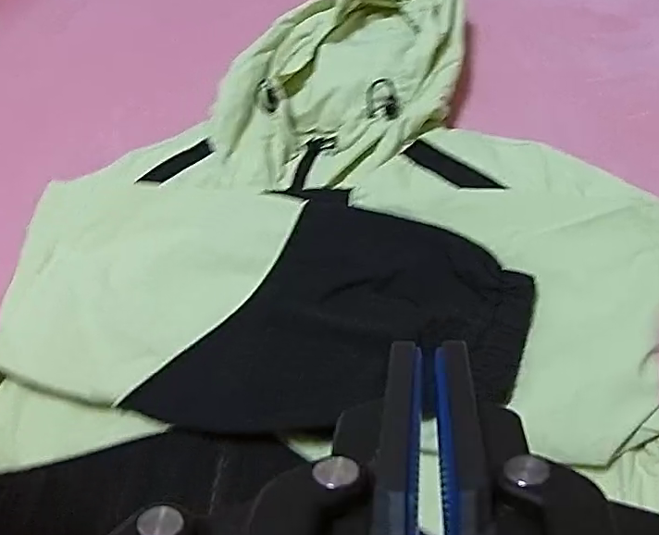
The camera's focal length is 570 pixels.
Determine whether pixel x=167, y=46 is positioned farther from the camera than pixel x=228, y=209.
Yep
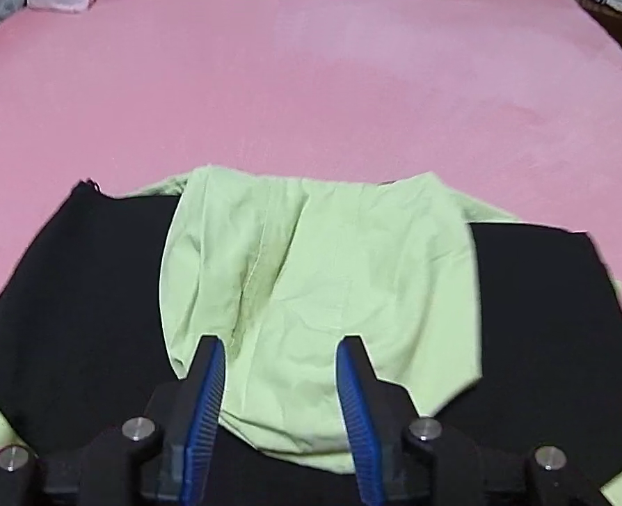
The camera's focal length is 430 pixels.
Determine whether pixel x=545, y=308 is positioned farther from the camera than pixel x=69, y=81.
Nope
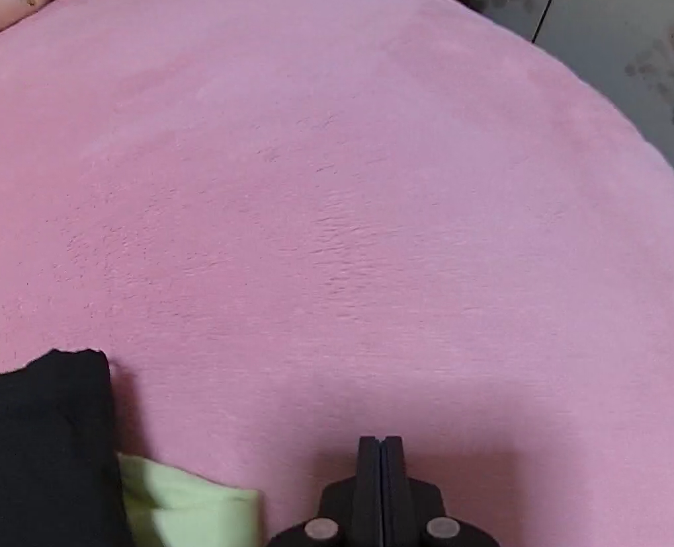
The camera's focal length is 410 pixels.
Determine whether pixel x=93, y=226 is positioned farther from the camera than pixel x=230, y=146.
Nope
